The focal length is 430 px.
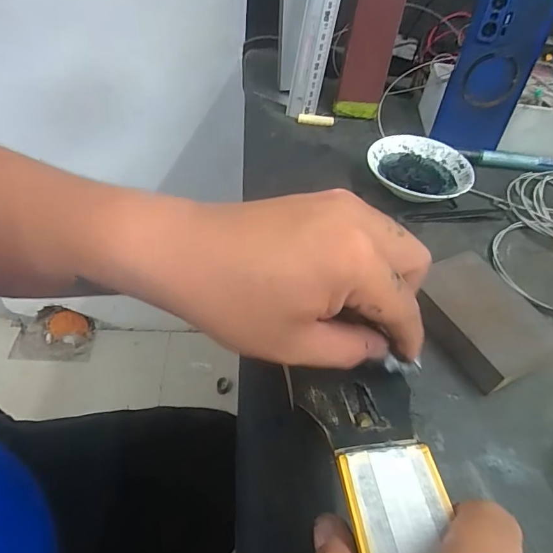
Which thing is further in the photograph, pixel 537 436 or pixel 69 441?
pixel 69 441

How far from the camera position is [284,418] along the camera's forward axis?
28.3 centimetres

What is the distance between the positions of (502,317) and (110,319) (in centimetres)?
104.0

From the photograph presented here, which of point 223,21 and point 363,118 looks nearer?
point 363,118

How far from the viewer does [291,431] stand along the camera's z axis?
0.919 feet

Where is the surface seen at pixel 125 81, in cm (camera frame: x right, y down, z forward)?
(-27.9, -36.1, 79.1)

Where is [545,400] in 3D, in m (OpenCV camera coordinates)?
(0.187, 0.086, 0.304)

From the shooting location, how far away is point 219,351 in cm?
114.5

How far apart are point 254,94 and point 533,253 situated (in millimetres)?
372

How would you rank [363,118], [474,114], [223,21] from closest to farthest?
1. [474,114]
2. [363,118]
3. [223,21]

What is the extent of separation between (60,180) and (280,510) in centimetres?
23.6

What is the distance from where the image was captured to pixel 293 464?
27.2cm

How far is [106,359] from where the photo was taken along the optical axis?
3.783 feet

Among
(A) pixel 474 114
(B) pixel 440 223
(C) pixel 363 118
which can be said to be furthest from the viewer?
(C) pixel 363 118

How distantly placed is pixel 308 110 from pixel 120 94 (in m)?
0.467

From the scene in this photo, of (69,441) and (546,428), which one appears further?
(69,441)

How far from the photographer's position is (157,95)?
809 millimetres

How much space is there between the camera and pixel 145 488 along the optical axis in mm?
478

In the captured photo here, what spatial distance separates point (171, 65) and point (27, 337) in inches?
33.62

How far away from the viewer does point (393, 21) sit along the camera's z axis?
0.494 meters

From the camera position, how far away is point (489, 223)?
1.405ft

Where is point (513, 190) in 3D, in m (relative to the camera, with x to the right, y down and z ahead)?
(0.250, -0.091, 0.462)

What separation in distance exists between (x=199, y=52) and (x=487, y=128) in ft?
1.594
